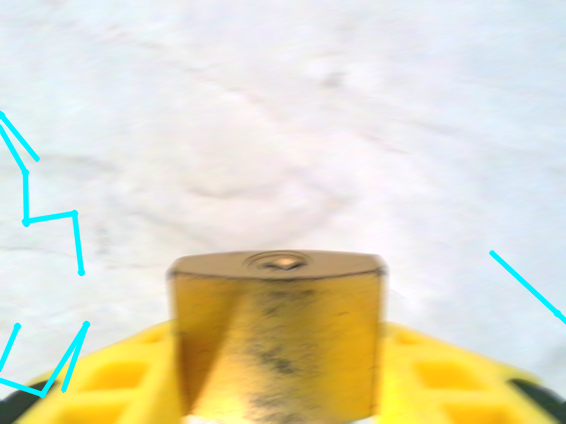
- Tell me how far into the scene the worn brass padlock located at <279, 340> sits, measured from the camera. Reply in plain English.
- Somewhere near 3 inches.
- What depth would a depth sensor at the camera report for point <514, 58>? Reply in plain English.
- About 6 inches from the camera.
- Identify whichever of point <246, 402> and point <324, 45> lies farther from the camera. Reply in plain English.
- The farther one is point <324, 45>.
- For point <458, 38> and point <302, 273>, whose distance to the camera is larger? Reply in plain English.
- Point <458, 38> is further.
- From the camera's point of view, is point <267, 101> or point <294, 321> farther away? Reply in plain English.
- Point <267, 101> is more distant.
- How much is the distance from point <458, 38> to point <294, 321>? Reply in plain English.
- The distance is about 6 inches.
